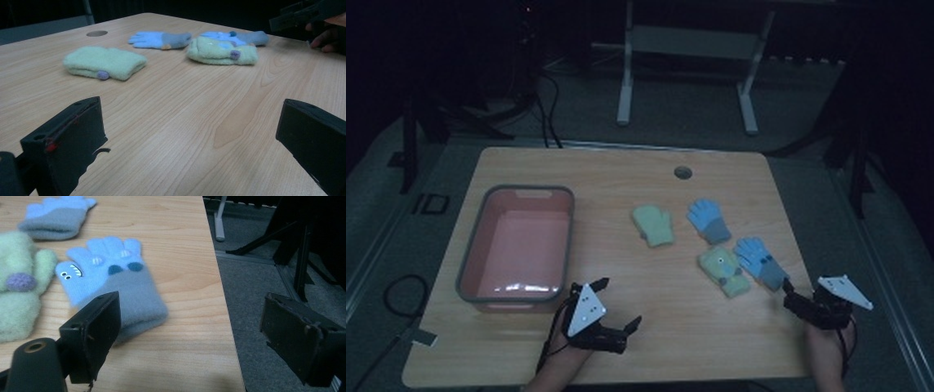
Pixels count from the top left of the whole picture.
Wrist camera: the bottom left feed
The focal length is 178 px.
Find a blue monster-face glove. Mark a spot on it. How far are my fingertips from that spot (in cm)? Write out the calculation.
Where the fingertips would meet: pixel (186, 304), depth ~ 11.2 cm
Blue monster-face glove: pixel (113, 278), depth ~ 15.1 cm
Forward = object depth - fingertip depth = 15.1 - 11.2 = 3.9 cm
Right of the fingertips ~ -5.9 cm
Down from the fingertips ~ -2.0 cm
Distance = sqrt(forward**2 + right**2 + down**2) = sqrt(3.9**2 + (-5.9)**2 + (-2.0)**2) = 7.3 cm
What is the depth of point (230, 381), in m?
0.116
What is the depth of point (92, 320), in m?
0.067
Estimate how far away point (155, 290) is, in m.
0.145
